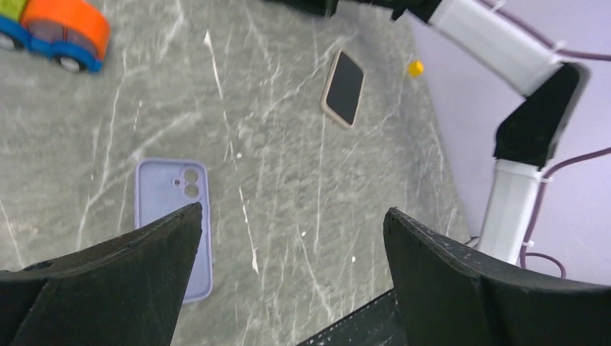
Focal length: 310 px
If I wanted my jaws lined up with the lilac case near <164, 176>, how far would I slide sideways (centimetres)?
The left/right gap between the gripper fingers and the lilac case near <164, 176> measures 14.8 centimetres left.
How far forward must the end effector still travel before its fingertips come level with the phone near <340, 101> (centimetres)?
Along the gripper's pointing direction, the phone near <340, 101> lies ahead of the fingertips by 37.0 centimetres.
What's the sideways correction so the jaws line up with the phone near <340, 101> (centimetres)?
The side-to-side move that centers the gripper on the phone near <340, 101> is 6.6 centimetres right.
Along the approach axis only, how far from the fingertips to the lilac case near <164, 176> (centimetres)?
Moving straight along its axis, the tool tip reaches the level of the lilac case near <164, 176> after 13.1 centimetres.
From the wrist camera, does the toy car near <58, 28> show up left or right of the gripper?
To line up with the toy car near <58, 28>, the gripper must shift left.
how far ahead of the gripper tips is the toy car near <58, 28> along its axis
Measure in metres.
The approach-axis offset between the TCP and the toy car near <58, 28> is 0.186 metres.
